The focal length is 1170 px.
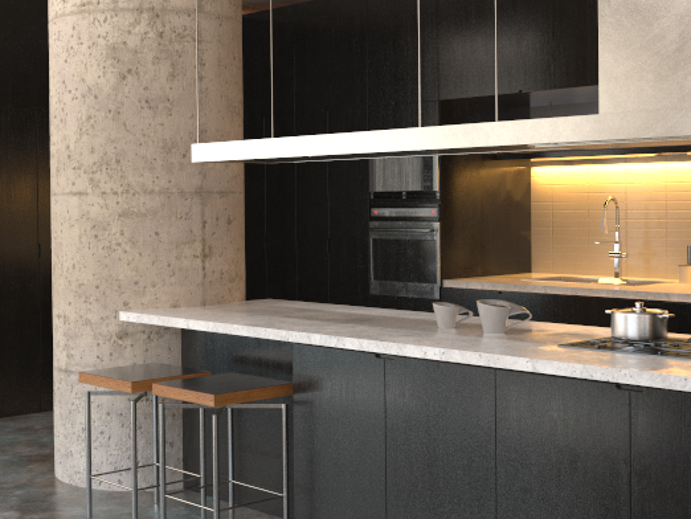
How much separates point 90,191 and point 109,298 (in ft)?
1.87

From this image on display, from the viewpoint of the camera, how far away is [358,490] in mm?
4735

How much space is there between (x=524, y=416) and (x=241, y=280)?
8.85ft

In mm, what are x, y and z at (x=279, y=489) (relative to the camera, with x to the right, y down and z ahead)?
(-313, 1088, 5606)

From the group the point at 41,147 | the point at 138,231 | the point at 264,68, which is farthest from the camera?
the point at 264,68

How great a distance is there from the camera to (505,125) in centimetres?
440

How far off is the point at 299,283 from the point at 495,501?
4969mm

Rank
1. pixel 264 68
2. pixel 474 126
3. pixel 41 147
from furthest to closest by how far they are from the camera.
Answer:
pixel 264 68 > pixel 41 147 > pixel 474 126

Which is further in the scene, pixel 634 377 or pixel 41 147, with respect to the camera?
pixel 41 147

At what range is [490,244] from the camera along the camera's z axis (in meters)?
8.40

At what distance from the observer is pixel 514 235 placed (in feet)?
28.2

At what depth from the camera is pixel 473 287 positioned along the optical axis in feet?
25.8

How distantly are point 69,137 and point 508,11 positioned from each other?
3009mm

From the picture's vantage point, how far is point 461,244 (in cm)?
818

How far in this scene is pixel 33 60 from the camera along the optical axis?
8.26m

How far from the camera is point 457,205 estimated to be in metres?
8.14

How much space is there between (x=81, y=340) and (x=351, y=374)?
201 centimetres

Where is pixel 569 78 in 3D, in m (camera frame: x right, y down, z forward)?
(1.37, -1.11, 7.21)

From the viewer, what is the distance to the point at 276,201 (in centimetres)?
924

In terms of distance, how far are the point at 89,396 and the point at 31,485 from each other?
99cm

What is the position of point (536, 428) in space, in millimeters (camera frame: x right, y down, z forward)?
(654, 577, 4088)

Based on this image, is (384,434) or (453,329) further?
(453,329)

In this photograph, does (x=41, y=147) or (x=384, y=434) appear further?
(x=41, y=147)
